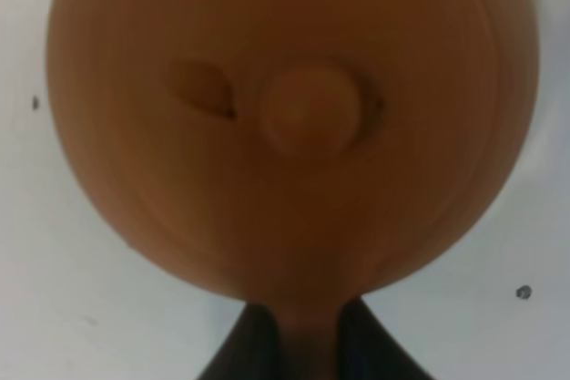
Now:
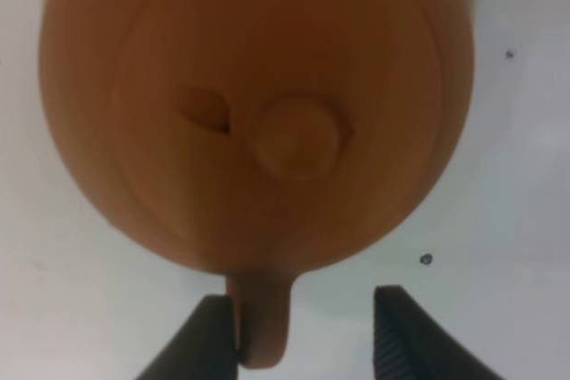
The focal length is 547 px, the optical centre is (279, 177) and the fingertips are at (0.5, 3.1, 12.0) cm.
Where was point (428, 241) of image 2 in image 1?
[524, 272]
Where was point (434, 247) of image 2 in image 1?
[534, 278]
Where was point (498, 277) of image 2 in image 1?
out of view
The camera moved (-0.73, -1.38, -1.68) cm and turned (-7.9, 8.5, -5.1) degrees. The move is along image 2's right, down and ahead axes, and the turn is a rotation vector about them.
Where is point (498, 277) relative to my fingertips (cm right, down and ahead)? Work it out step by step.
Same point in image 1: out of view, so can't triangulate
Depth by eye ≈ 20.7 cm
Right of the camera = (x − centre x) × depth ÷ focal length = (498 − 279) × 20.7 ÷ 547 = 8.3 cm
Down from the camera = (y − centre y) × depth ÷ focal length = (277 − 177) × 20.7 ÷ 547 = 3.8 cm
Offset = (right, down, depth) − fingertips = (8.3, 3.8, 20.7) − (0.5, 3.1, 12.0) = (7.8, 0.7, 8.7) cm
Is that point where the fingertips would close? no
